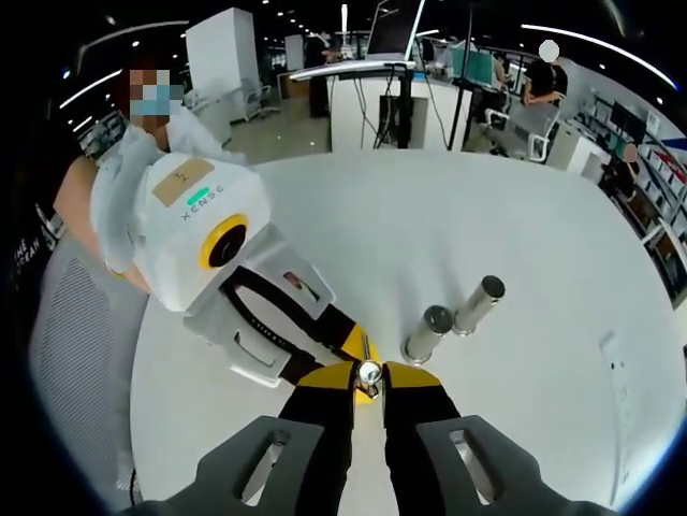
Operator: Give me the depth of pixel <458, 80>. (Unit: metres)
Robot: about 1.086 metres
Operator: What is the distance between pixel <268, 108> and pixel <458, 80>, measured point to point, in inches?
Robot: about 133.6 inches
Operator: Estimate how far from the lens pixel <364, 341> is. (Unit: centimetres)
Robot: about 14.1 centimetres
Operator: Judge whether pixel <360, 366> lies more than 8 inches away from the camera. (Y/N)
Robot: N
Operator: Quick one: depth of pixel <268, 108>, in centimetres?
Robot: about 313.7 centimetres
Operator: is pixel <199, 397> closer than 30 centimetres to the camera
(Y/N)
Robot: Y
